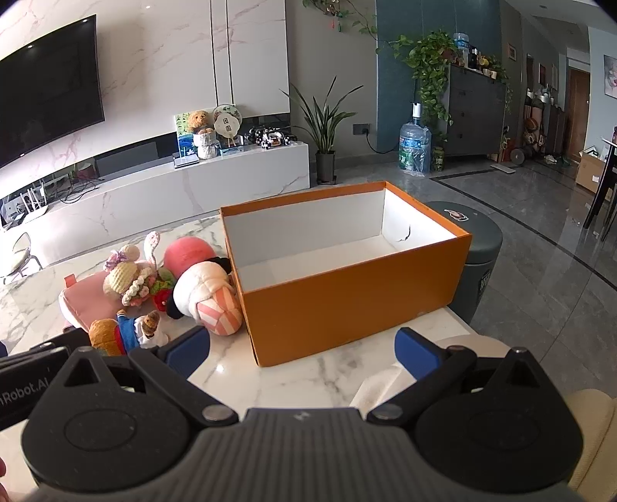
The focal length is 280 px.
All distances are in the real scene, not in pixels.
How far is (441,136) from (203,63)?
6.359ft

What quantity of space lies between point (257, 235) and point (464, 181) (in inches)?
84.89

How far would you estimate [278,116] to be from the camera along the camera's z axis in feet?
5.788

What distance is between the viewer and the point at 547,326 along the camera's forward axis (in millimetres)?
780

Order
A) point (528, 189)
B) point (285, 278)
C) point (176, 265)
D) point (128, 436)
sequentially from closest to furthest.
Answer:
1. point (128, 436)
2. point (176, 265)
3. point (285, 278)
4. point (528, 189)

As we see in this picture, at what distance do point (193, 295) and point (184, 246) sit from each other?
9.0cm

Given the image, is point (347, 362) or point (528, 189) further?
point (528, 189)

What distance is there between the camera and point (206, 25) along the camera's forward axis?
4.040 feet

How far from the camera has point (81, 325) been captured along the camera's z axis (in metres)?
0.312

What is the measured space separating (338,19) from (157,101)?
4.513 feet

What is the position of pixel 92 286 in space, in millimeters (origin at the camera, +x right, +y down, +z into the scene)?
(-314, 38, 347)

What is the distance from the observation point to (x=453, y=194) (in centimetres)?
177.7

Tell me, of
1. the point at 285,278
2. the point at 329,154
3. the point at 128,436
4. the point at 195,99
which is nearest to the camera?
the point at 128,436

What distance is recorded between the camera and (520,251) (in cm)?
118.2

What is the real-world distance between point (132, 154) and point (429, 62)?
231.1 centimetres

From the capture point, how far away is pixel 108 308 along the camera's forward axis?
35.5 cm

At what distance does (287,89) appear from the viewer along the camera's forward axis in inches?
66.40

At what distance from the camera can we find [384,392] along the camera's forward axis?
0.822ft

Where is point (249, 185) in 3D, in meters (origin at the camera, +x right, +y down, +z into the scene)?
(-0.318, -0.450, 1.667)

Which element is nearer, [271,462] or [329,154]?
[271,462]

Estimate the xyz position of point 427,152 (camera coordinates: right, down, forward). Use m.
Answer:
(0.974, -0.851, 2.016)

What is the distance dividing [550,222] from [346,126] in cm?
170.1

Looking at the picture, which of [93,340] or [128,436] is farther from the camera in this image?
[93,340]
